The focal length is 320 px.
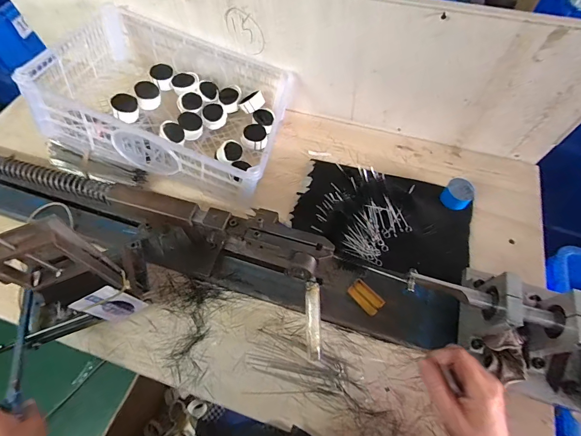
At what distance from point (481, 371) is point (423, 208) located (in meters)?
0.33

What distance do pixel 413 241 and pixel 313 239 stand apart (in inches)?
9.67

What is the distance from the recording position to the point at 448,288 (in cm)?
38.3

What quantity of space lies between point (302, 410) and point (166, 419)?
2.529 feet

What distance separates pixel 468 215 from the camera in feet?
1.93

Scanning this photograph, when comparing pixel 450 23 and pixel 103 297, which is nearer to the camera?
pixel 103 297

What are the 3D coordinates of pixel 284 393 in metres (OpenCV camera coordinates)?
(-0.009, 0.255, 0.465)

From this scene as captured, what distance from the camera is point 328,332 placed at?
19.97 inches

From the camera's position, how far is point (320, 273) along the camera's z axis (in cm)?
51.0

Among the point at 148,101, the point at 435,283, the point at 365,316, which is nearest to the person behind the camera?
the point at 435,283

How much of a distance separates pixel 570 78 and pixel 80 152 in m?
0.83

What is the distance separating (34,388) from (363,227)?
1148 mm

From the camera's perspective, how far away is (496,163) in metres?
0.66

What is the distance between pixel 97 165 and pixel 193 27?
32.9 cm

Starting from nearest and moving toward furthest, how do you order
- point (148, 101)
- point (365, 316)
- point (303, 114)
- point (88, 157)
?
point (365, 316)
point (88, 157)
point (148, 101)
point (303, 114)

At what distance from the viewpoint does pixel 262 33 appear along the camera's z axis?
1.973 ft

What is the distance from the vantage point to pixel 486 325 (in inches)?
15.16

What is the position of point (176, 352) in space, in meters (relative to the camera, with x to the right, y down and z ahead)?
(-0.176, 0.208, 0.494)

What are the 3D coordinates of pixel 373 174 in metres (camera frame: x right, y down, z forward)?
(0.141, -0.074, 0.542)

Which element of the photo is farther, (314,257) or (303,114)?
(303,114)

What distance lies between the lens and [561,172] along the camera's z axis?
1.15 meters

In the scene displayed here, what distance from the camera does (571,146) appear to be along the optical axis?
1.12m

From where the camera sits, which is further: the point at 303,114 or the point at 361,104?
the point at 303,114
